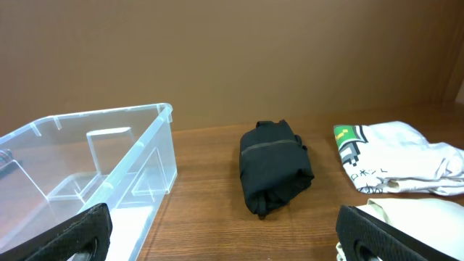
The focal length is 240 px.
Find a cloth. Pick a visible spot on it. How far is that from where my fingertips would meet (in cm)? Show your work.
Where the fingertips would meet: at (229, 216), depth ~ 9.5 cm
Cloth: at (276, 172), depth ~ 32.1 cm
Forward = object depth - fingertip depth = 32.1 - 9.5 = 22.6 cm
Right of the fingertips ~ 6.4 cm
Down from the fingertips ~ 2.4 cm
Straight-line distance = sqrt(forward**2 + right**2 + down**2) = sqrt(22.6**2 + 6.4**2 + 2.4**2) = 23.6 cm
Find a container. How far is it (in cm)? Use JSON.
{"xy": [94, 158], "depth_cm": 46.8}
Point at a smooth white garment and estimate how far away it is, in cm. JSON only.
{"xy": [428, 217], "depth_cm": 22.5}
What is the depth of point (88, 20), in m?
0.525
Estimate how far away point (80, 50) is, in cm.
55.6
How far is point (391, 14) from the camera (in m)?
0.507
